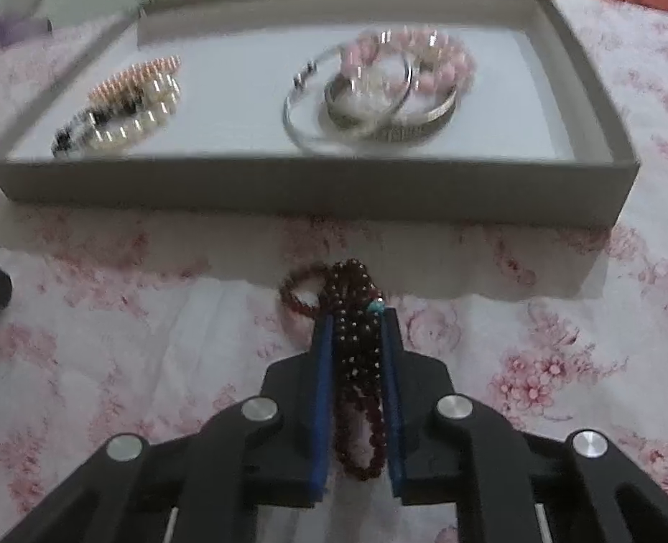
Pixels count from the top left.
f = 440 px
Which of the surface at x=30, y=46 and the surface at x=248, y=206 is at the front, depth-wise?

surface at x=248, y=206

Which object lies further away from the lens, the surface at x=350, y=58 or the surface at x=409, y=452?

surface at x=350, y=58

What's the z-distance of the surface at x=360, y=503 from the camera, in cm?

11.4

In this picture, how far from the camera is the surface at x=109, y=416, in cm?

13.8

